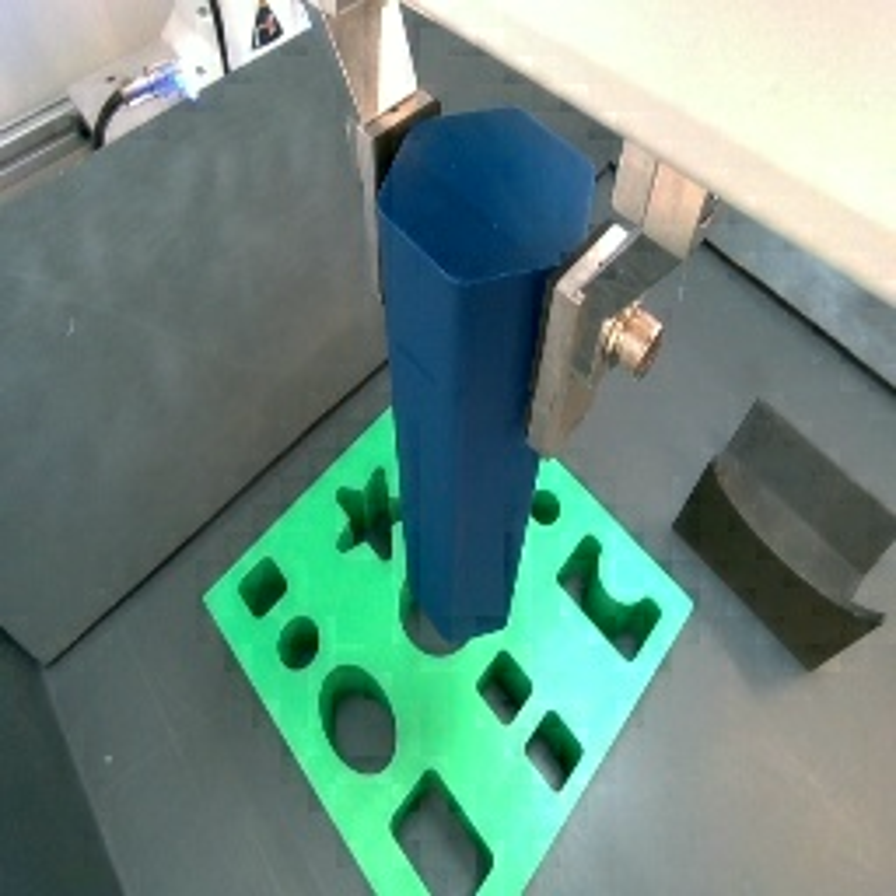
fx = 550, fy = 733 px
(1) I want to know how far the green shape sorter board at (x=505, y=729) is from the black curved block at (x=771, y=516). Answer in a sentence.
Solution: The green shape sorter board at (x=505, y=729) and the black curved block at (x=771, y=516) are 265 millimetres apart.
